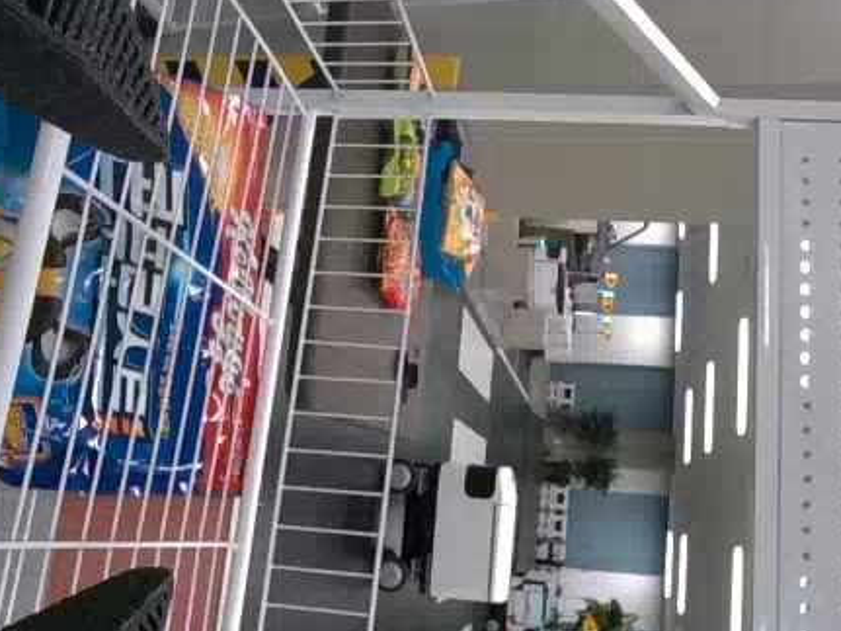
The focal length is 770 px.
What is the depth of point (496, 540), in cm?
399.5
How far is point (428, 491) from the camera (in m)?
4.163
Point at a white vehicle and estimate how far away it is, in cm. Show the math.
Location: (453, 532)
Edges: (443, 599), (456, 464)
Size in the image = sqrt((456 - 443)**2 + (599 - 464)**2) = 136 px
Real size ~ 70.0 cm
Depth = focal length * real size / size in the image = 770 * 70.0 / 136 = 396.3 cm
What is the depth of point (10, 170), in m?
0.450
